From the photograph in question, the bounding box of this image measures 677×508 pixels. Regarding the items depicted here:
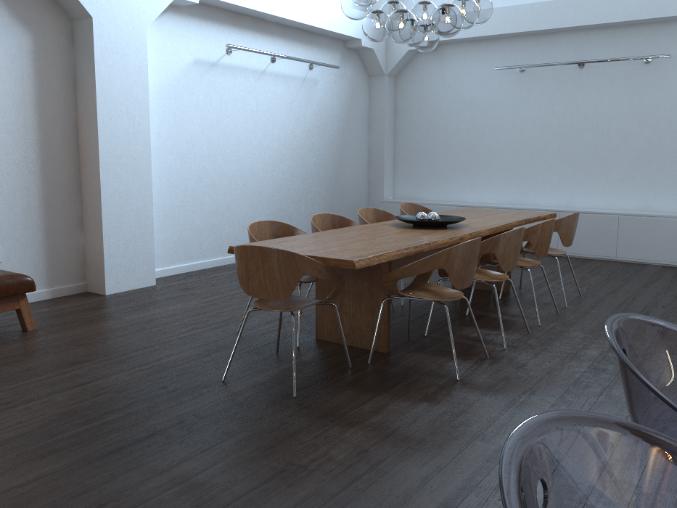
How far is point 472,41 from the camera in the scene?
943 centimetres

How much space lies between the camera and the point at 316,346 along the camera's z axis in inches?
179

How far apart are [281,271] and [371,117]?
704 cm

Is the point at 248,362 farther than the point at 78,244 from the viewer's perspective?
No

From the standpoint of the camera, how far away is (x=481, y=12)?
500 centimetres

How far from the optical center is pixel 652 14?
7815 millimetres

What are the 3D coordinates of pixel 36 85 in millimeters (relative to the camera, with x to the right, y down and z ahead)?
(-2675, -1495, 5665)

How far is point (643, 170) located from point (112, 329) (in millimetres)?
6845

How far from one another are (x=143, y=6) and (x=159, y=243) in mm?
2415

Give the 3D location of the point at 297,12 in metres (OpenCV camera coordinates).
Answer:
(-0.51, -3.04, 8.07)

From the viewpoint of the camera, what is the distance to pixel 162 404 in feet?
11.4

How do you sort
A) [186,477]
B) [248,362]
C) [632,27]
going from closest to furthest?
[186,477], [248,362], [632,27]

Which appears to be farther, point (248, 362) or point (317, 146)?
point (317, 146)

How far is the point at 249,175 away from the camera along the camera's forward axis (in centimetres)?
805

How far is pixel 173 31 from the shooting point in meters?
6.85

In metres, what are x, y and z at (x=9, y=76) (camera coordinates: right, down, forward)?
(-2.81, -1.52, 5.46)

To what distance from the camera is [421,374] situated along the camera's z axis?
399cm

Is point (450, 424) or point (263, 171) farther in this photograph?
point (263, 171)

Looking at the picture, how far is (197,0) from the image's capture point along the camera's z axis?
22.0ft

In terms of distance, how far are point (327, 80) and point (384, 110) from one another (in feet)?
4.03

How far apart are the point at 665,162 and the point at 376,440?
6.82m

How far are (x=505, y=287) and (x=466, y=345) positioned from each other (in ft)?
6.35

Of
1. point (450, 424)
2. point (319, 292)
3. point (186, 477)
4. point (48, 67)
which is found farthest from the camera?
point (48, 67)
